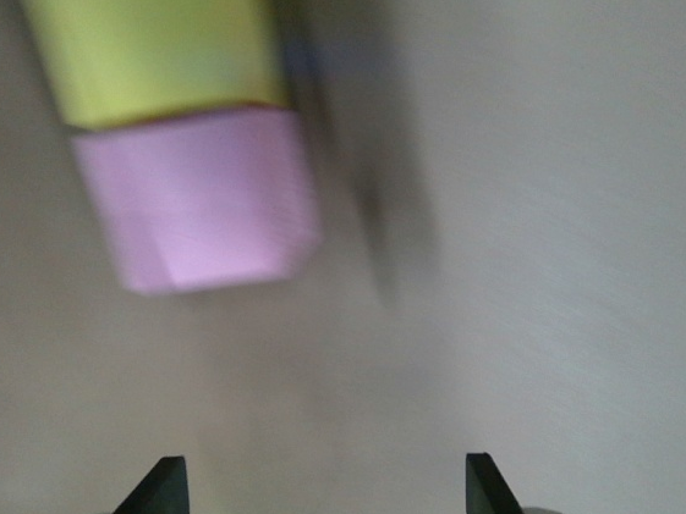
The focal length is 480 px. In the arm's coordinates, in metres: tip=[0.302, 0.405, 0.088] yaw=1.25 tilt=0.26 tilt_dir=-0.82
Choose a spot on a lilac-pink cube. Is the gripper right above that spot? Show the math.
Lilac-pink cube: at (204, 199)
Spot straight below the gripper: (358, 342)
Gap right in the picture ≈ -0.045 m
Gap up in the picture ≈ 0.085 m
Picture right, in the arm's axes = (cos(yaw), sin(yaw)) = (cos(1.25), sin(1.25)) = (0.315, 0.949)
Picture up, in the arm's axes = (-sin(yaw), cos(yaw)) = (-0.949, 0.315)
Move = gap right × picture right + gap up × picture up = -0.045 × (0.315, 0.949) + 0.085 × (-0.949, 0.315) = (-0.095, -0.016) m
New position = tip + move = (0.302, 0.405) + (-0.095, -0.016) = (0.207, 0.389) m
Length of the move = √((-0.095)² + (-0.016)²) = 0.096 m
Lined up (within 0.02 m)? 0.096 ≥ 0.02, so no
